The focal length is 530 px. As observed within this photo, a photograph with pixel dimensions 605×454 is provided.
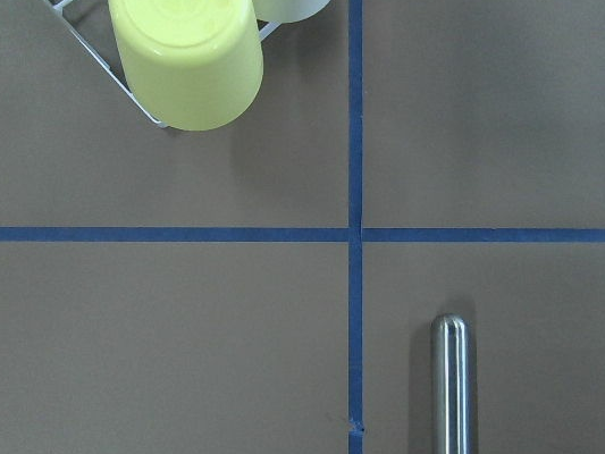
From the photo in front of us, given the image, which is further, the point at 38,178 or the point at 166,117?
the point at 38,178

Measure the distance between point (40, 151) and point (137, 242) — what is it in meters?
0.092

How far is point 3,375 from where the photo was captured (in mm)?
358

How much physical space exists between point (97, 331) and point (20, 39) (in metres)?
0.210

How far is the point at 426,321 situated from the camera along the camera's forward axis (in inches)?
14.63

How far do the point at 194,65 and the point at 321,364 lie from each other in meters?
0.228

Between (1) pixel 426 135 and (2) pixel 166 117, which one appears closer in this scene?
(2) pixel 166 117

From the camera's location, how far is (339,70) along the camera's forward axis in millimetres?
376

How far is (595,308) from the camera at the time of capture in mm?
377

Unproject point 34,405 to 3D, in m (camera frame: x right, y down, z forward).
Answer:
(-0.184, 0.123, 0.358)

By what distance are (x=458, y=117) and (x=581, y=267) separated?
13.9 cm

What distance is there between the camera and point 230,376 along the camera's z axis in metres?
0.364

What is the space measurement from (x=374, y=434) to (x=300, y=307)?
4.06 inches

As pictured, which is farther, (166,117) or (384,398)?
(384,398)

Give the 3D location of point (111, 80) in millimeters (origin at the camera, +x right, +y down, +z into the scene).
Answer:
(-132, -102, 369)

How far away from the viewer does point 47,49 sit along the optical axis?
1.207 ft

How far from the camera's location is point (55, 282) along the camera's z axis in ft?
1.188

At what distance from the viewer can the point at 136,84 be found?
0.253 metres

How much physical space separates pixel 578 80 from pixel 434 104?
10.7 cm

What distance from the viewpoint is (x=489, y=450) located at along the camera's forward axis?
1.216 feet

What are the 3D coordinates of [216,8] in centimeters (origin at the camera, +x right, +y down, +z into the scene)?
(-3.5, -8.8, 21.6)
